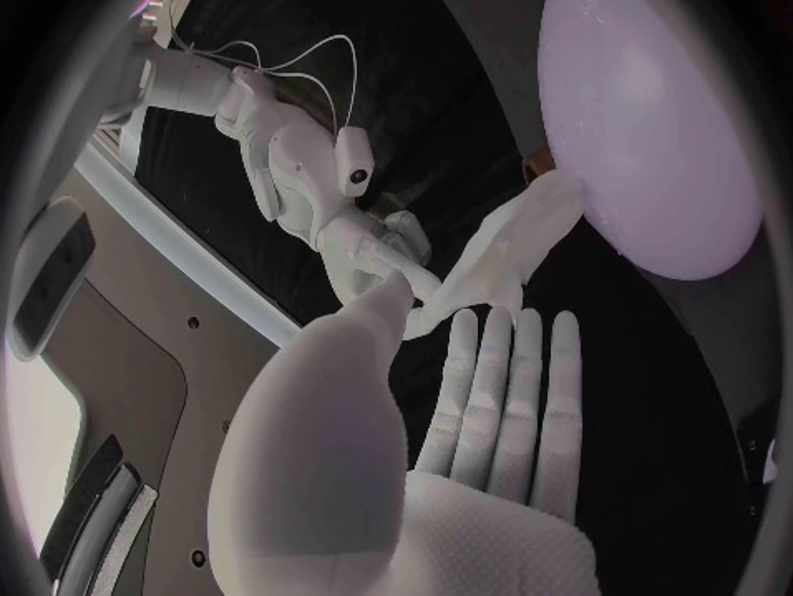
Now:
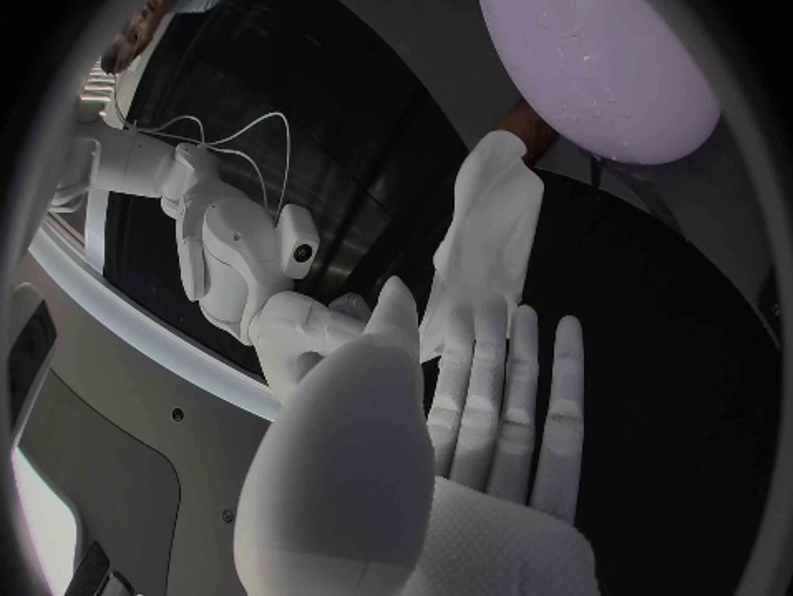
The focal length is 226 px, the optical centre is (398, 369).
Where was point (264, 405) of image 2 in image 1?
[277, 330]
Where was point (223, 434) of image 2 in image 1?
[233, 349]
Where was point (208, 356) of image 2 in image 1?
[228, 271]
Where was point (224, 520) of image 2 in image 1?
[223, 430]
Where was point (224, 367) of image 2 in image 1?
[243, 285]
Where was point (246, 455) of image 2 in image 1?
[252, 374]
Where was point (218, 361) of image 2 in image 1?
[237, 278]
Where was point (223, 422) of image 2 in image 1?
[234, 338]
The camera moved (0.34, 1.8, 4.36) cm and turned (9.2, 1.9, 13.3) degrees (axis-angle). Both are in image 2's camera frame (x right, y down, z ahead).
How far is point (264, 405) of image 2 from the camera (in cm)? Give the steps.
Match in image 1: (277, 330)
Lens distortion: too large to triangulate
Depth ≈ 135.2 cm
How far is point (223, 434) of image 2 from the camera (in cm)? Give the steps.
Match in image 1: (233, 349)
Lens distortion: too large to triangulate
Depth ≈ 107.3 cm
